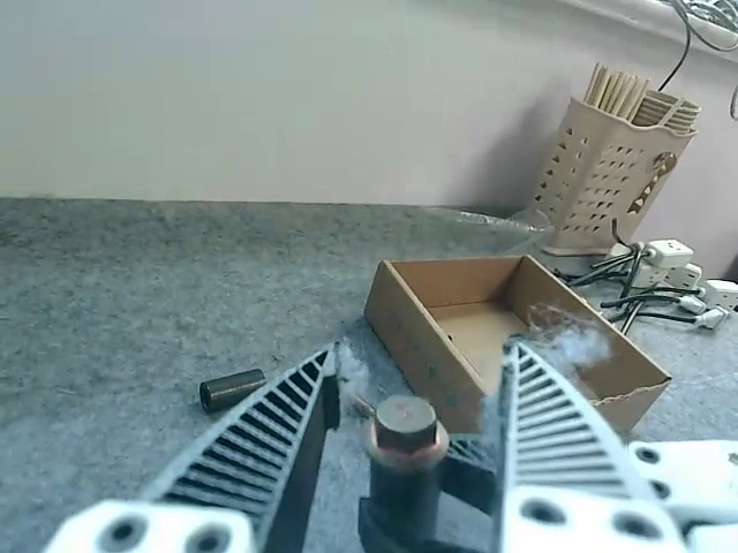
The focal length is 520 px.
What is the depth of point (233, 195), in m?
0.498
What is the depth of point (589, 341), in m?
0.398
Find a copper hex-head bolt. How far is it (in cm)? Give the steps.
Pixel: (406, 423)
Opposite edges: (375, 425), (437, 425)
Apparent size = 437 − 375 = 62 px
Actual size ≈ 1.5 cm
Depth = focal length × actual size ÷ apparent size = 520 × 1.5 ÷ 62 = 12.6 cm
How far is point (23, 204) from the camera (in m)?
0.406
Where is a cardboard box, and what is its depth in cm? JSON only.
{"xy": [419, 313], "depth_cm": 33.6}
